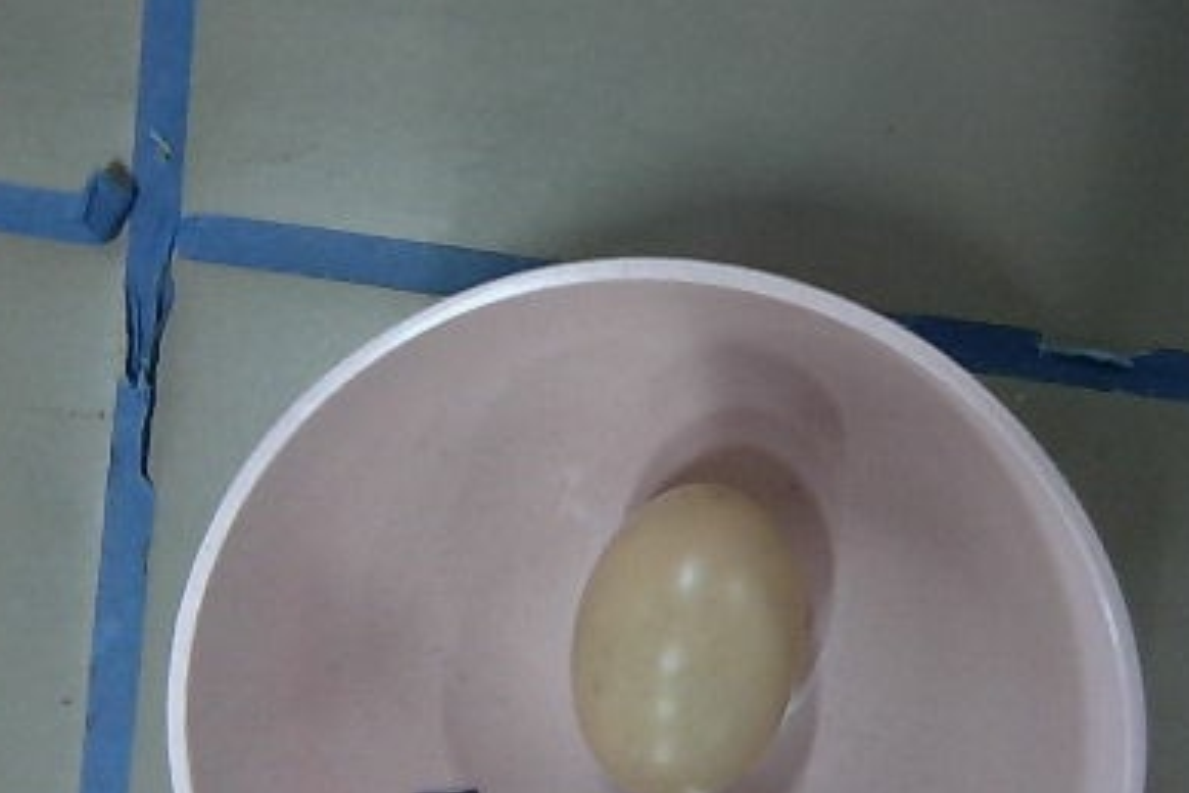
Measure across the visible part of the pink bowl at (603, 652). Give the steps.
Real size: about 14.5 cm
Endpoints: (173, 652), (1135, 652)
Size in the image = 1135 - 173 = 962 px
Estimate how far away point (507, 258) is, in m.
0.28
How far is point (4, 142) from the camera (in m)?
0.27
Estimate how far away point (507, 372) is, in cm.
24.7
